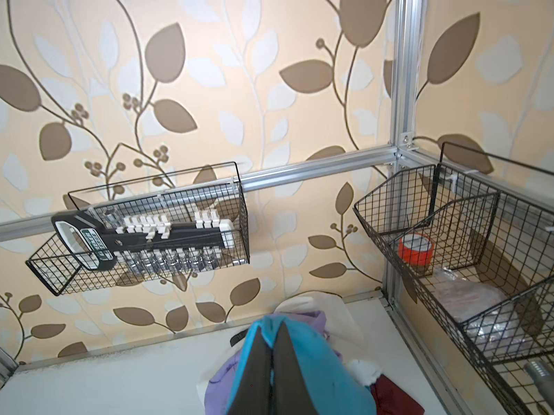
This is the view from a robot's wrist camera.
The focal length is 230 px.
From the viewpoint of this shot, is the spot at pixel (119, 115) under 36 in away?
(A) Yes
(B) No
(A)
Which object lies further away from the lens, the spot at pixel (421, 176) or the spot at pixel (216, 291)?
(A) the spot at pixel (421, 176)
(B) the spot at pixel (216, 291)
(B)
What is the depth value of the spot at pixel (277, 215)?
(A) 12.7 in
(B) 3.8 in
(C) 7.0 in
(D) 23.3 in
(D)
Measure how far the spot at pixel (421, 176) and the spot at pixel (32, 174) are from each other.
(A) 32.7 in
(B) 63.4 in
(A)
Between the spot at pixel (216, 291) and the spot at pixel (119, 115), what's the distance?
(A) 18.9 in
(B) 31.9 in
(A)
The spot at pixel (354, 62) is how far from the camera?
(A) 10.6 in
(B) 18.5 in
(B)
